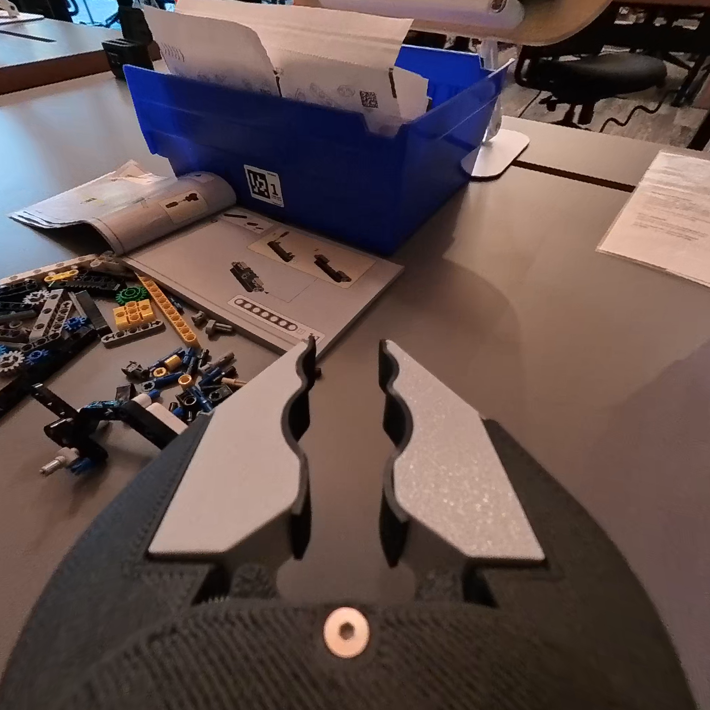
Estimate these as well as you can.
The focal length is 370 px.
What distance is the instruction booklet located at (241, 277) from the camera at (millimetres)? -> I'd say 290 millimetres.
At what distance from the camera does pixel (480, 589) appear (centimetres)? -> Somewhere near 6.1 centimetres.
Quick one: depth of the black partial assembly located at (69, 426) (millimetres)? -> Somewhere near 186 millimetres.
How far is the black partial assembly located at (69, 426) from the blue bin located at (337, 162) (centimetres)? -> Around 24.2 centimetres.
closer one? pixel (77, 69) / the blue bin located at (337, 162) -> I'd say the blue bin located at (337, 162).
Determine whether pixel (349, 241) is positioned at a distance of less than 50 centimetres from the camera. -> yep
